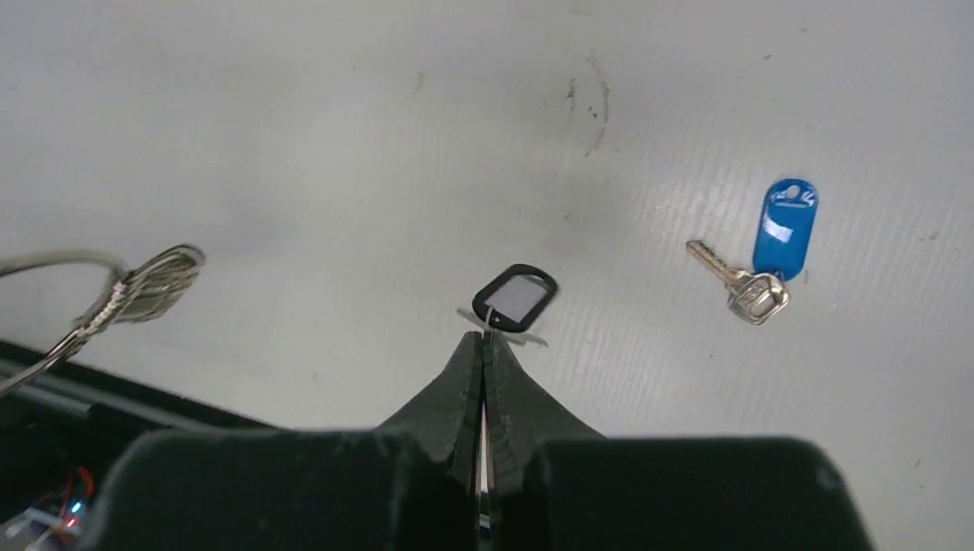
If the image is revealed gradually from the bottom up, which of the small silver key at (759, 295) or the blue key at (789, 209) appears last?
Answer: the blue key
Would a gripper starting at the right edge of the image have less or more risk of hitting the blue key at (789, 209) than one at the left edge?
Answer: more
